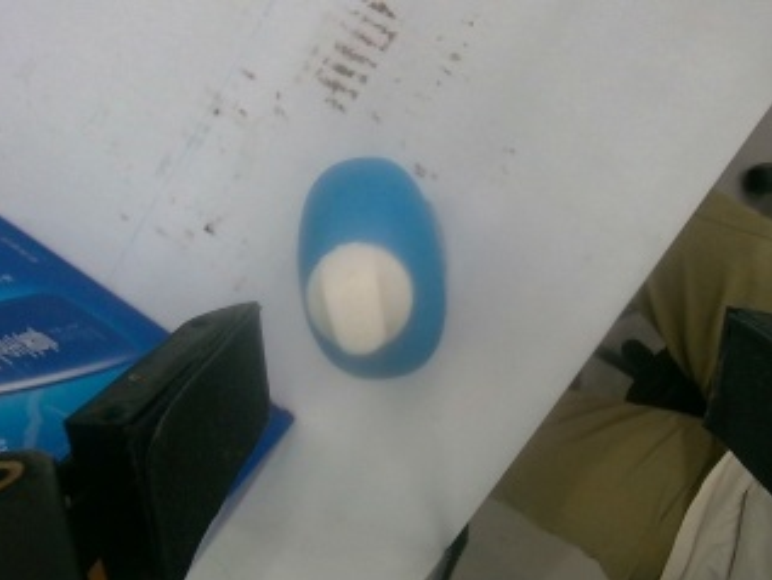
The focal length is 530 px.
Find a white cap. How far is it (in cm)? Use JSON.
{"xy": [358, 285], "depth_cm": 15.6}
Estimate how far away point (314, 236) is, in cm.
18.1
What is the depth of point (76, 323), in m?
0.296
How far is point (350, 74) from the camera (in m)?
0.337
